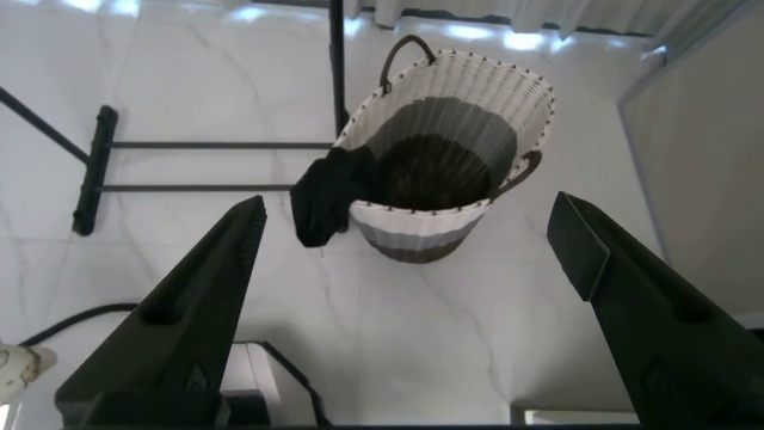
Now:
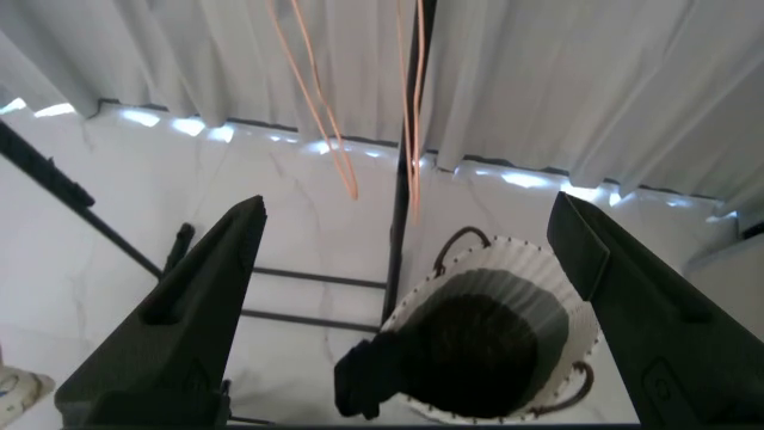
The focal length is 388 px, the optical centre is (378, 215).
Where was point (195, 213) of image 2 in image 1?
[114, 95]
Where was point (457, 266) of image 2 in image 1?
[404, 87]
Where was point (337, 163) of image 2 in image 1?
[267, 29]
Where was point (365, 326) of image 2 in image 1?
hidden
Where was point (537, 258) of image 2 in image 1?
[483, 72]
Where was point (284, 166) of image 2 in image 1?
[208, 37]
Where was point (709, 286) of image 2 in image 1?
[641, 113]
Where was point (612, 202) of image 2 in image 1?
[554, 48]
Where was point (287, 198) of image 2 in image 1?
[217, 71]
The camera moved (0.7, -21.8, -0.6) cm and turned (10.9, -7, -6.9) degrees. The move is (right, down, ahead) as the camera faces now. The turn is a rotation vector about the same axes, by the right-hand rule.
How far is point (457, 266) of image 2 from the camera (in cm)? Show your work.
Same point in image 1: (404, 87)
Lens distortion: small
Corrected for the turn = (404, 87) rotated by (-10.9, 7, 6.9) degrees = (461, 170)
Disparity in y = 170 - 266 = -96 px
Pixels from centre = 170 - 215 = -45 px
Depth = (focal length · move down - pixels from centre · move ahead) / disparity = (388 · (-21.8) - (-45) · (-0.6)) / (-96) = (-8458.4 - 27) / (-96) = -8485.4 / (-96) = 88.4 cm
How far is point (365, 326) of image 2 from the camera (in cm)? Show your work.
Same point in image 1: hidden, so can't triangulate
Depth by eye ≈ 120.1 cm
